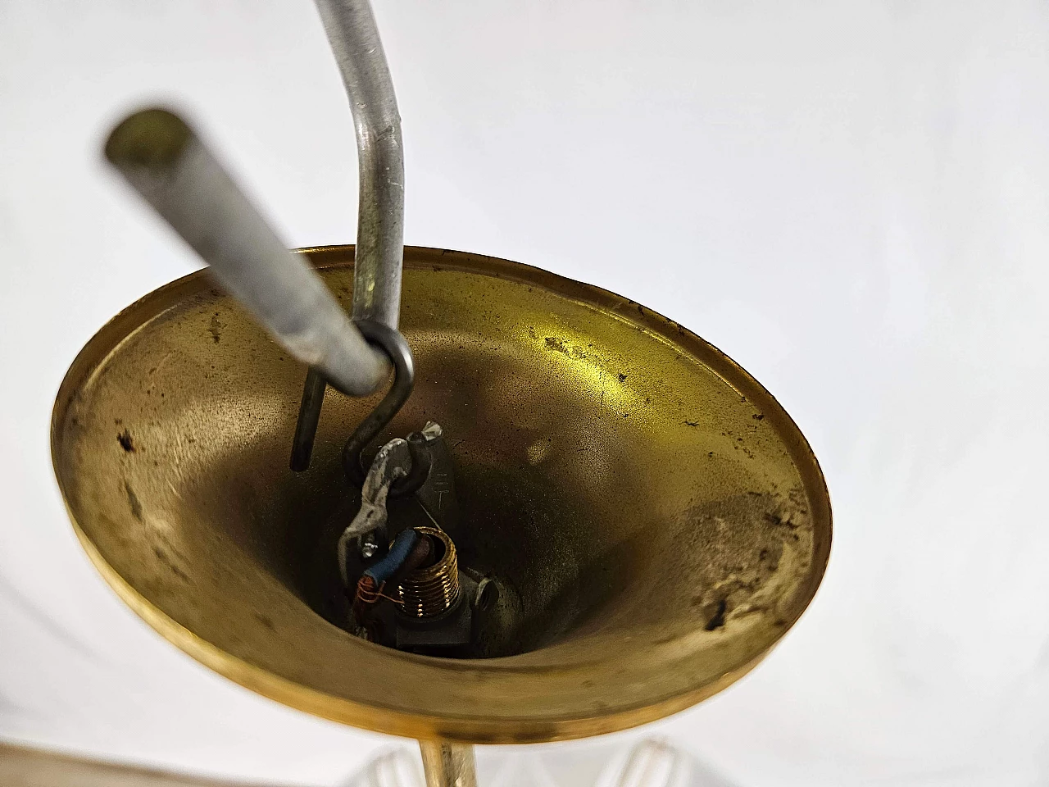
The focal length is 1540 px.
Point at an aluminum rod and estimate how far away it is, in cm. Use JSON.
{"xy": [242, 247], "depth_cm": 19.2}
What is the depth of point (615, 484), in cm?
28.0
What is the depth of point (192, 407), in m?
0.258
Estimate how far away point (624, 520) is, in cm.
27.6
